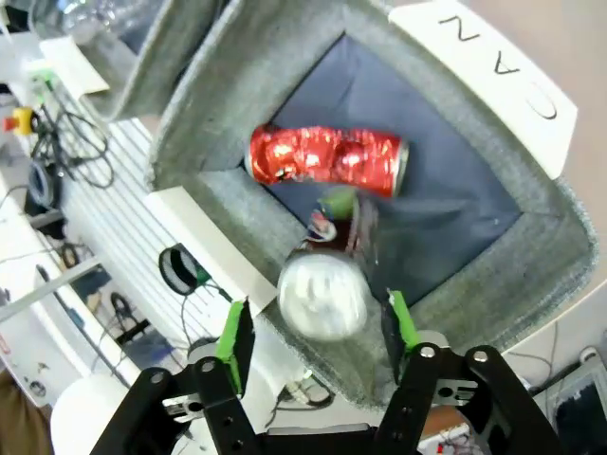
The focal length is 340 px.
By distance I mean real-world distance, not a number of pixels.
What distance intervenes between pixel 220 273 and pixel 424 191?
17.9 cm

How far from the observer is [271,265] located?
31.0cm

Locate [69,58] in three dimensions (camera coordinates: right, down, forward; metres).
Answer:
(-0.271, -0.203, 0.298)

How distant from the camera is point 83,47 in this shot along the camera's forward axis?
0.322 m

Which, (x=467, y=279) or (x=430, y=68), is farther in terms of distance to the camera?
(x=467, y=279)

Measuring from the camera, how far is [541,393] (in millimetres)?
1079

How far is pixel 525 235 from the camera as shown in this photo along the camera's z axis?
0.240 metres

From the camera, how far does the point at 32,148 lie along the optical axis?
711 mm

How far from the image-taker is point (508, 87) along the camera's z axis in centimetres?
16.0

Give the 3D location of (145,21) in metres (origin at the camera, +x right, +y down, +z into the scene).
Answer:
(-0.178, -0.239, 0.310)

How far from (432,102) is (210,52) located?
171 mm

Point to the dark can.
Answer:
(326, 283)

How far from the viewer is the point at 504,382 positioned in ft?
0.272

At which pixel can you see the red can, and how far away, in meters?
(326,158), 0.259 meters

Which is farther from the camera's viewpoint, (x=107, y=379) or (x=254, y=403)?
(x=254, y=403)

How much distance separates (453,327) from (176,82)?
333 millimetres

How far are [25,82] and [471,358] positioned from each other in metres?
0.882

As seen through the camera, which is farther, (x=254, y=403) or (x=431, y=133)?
(x=254, y=403)

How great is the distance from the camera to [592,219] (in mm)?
226
